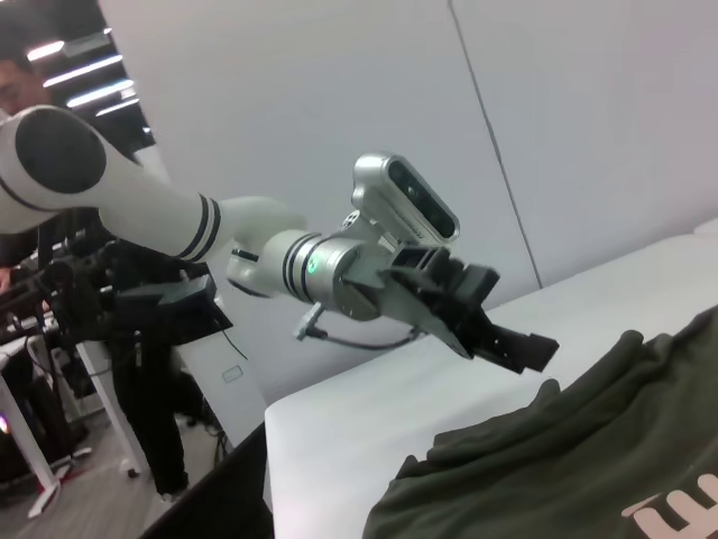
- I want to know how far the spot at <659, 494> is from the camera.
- Looks like 391 mm.
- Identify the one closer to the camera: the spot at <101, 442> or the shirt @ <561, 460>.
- Pretty sure it's the shirt @ <561, 460>.
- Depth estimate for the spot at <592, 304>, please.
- Maybe 785 mm.
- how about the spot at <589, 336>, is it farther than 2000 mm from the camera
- no
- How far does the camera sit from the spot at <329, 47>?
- It's roughly 868 mm from the lens.
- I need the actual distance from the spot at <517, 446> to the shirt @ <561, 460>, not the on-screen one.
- About 36 mm.
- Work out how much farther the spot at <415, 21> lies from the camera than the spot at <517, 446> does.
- 388 mm more distance.
